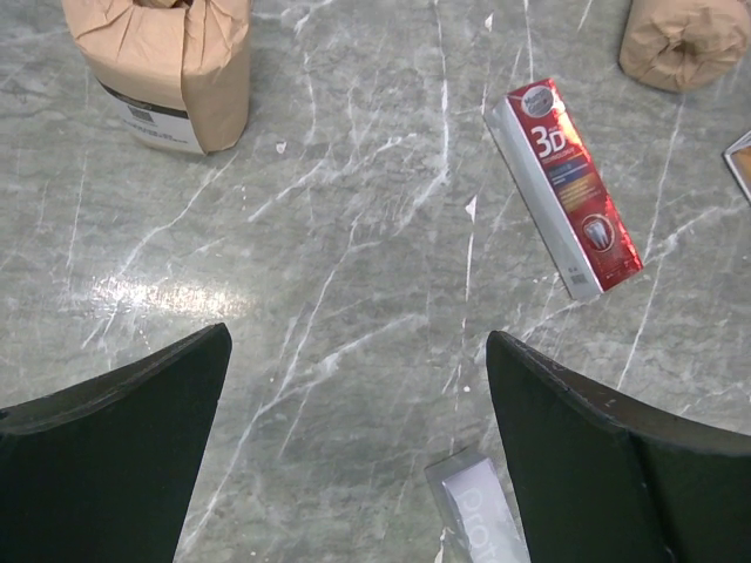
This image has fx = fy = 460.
Input: Which side border of the image, left or right, has less space between it and the tan paper towel roll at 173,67?
Output: Left
Input: Sliding the tan paper towel roll straight sideways out of the frame, which way is the shorter trip, right or left?
Output: Left
Input: Stitching this image onto the left end of a panorama, would the box at 572,208 sit nearer the stitch line than the far edge?
Output: Yes
